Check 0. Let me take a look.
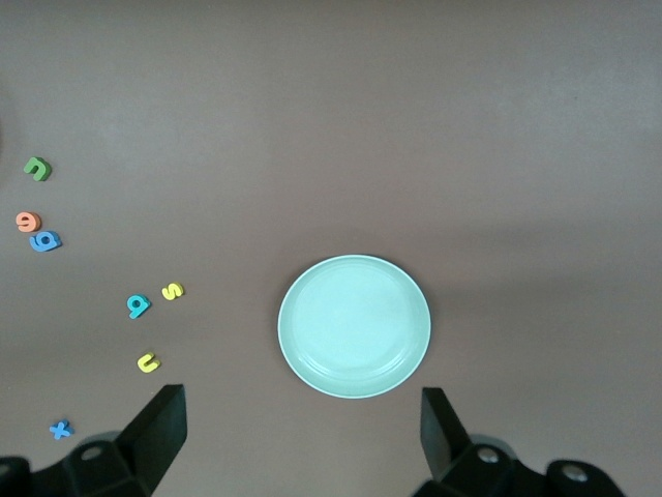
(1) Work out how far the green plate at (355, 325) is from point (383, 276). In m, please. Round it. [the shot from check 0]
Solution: 0.08 m
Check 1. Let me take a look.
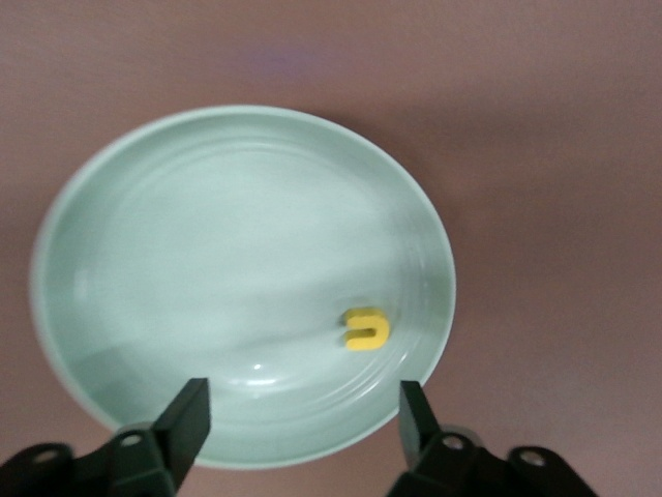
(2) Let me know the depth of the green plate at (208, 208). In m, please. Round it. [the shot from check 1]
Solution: 0.19 m
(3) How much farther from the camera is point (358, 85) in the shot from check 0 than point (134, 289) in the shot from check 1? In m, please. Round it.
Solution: 0.28 m
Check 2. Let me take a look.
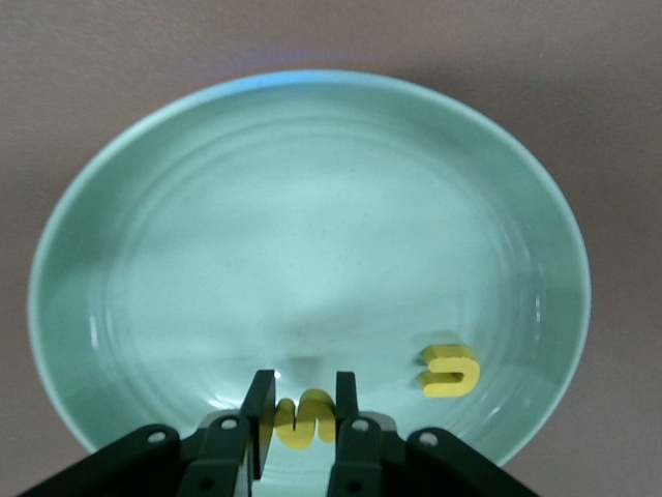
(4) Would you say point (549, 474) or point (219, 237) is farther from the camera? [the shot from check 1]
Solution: point (219, 237)
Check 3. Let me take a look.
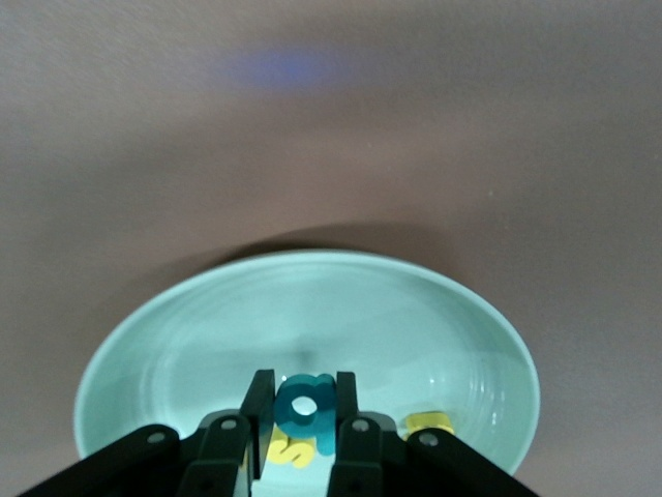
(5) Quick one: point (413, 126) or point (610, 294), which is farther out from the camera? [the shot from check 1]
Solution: point (610, 294)
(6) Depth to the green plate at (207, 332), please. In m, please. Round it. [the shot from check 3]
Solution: 0.17 m
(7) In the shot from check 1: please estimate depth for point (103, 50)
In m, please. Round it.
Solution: 0.17 m
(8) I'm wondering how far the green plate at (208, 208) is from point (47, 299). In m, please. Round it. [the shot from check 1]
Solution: 0.08 m
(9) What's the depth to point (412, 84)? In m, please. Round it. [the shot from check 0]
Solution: 0.48 m
